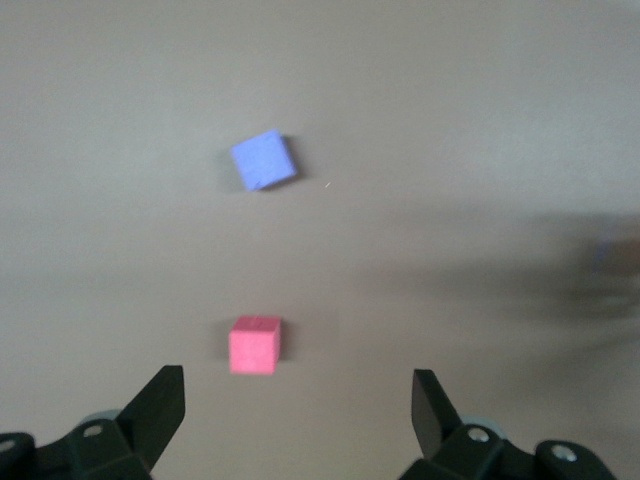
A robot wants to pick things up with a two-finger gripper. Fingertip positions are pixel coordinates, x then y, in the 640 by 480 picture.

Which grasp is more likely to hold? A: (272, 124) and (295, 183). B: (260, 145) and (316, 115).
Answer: A

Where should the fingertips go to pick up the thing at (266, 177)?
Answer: [[237, 173], [295, 149]]

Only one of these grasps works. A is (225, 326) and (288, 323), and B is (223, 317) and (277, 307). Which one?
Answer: A

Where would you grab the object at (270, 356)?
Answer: [[228, 341], [285, 344]]

